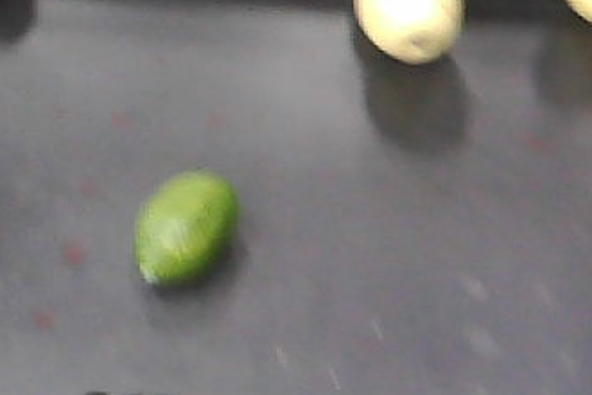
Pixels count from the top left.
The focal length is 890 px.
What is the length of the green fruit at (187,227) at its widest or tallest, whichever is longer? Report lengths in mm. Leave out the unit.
82
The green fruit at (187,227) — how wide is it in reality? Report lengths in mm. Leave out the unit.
58
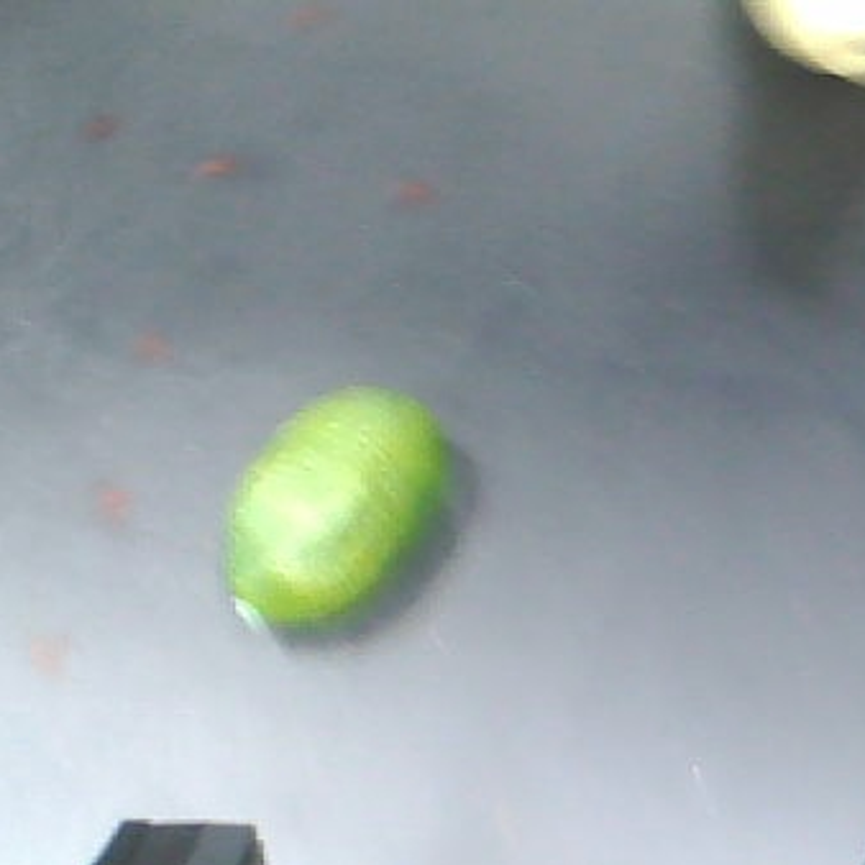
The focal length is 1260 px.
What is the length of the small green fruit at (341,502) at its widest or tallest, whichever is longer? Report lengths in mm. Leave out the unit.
82
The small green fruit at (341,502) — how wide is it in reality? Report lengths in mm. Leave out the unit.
55
